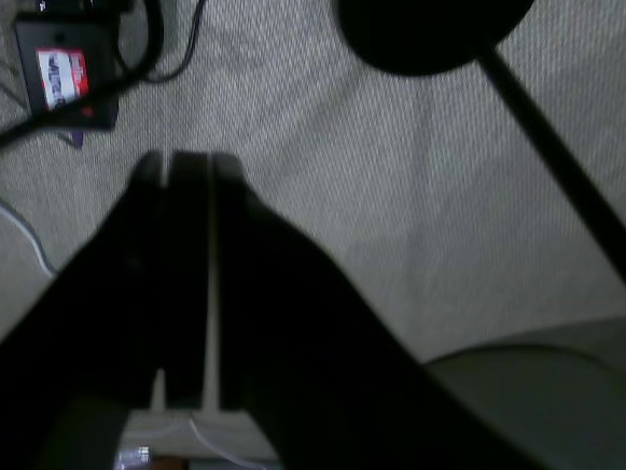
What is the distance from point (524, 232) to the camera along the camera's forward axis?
3.334 ft

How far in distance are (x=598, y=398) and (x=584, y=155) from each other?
1.925 feet

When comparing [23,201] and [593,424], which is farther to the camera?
[593,424]

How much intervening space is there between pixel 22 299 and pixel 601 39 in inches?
35.93

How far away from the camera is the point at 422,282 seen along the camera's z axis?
42.22 inches

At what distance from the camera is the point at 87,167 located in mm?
782

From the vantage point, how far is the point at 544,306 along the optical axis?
3.843 feet

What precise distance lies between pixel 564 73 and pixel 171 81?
478 mm

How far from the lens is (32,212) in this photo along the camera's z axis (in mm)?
820

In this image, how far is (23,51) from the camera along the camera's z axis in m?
0.59

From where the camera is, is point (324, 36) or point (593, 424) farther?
point (593, 424)

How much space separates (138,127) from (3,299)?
43.7cm

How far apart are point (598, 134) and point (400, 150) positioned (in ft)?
0.84

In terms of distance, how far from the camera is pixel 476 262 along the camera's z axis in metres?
1.05

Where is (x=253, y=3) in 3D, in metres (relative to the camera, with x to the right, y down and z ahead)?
(-0.070, -0.261, 0.671)

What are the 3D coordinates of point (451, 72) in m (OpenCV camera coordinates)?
(0.165, -0.201, 0.783)

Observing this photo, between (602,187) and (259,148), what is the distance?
0.51 meters

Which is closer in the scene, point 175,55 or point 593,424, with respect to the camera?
point 175,55

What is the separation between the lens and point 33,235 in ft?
2.79

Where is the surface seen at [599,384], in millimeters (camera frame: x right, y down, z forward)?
(551, 297, 1290)

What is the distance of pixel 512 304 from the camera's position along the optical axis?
1.15m
